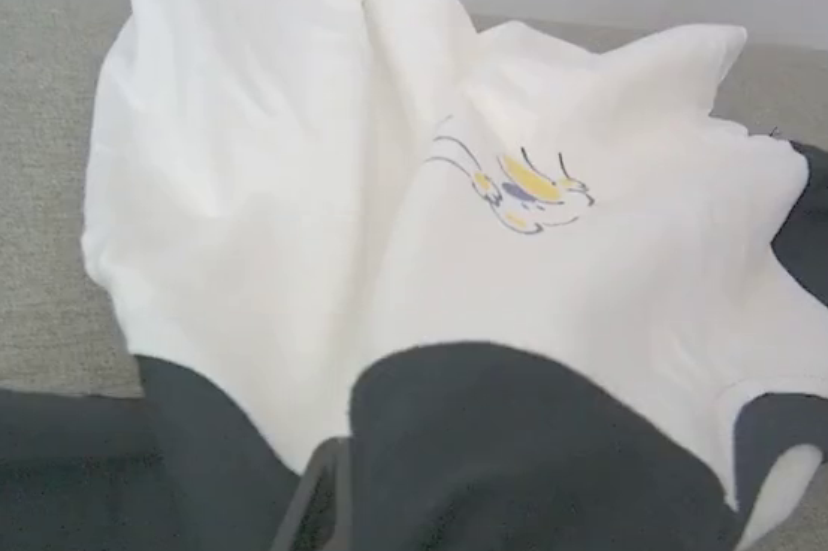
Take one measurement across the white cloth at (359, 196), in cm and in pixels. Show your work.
Real size: about 24.3 cm
Endpoints: (87, 175), (775, 229)
Size in the image = sqrt((775 - 87)^2 + (229 - 175)^2) = 690 px
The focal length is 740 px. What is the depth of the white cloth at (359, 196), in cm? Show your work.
Depth = focal length * real size / size in the image = 740 * 24.3 / 690 = 26.1 cm
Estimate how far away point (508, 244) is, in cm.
20.4
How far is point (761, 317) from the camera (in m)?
0.260
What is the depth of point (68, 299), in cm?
20.2
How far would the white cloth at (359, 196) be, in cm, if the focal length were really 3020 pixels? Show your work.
Depth = focal length * real size / size in the image = 3020 * 24.3 / 690 = 106.4 cm
